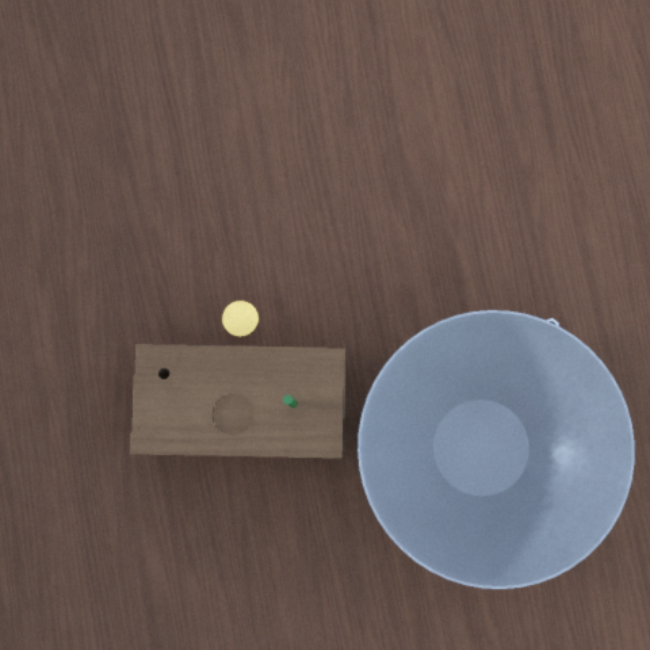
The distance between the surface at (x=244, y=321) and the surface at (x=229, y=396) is 8 centimeters.
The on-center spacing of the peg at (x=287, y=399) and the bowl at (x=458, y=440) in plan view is 13 centimeters.
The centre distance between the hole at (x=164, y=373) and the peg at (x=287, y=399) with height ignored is 8 centimeters.
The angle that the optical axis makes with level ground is 83 deg.
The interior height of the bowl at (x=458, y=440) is 7 centimeters.
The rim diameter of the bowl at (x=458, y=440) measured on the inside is 16 centimeters.
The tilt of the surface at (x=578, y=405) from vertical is 38 deg.
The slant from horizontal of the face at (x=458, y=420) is 0 deg.
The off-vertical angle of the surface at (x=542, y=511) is 46 deg.
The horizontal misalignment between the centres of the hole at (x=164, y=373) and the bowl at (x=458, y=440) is 21 centimeters.
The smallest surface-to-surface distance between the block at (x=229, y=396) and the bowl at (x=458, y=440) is 1 centimeter.
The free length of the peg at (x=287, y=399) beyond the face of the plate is 5 centimeters.
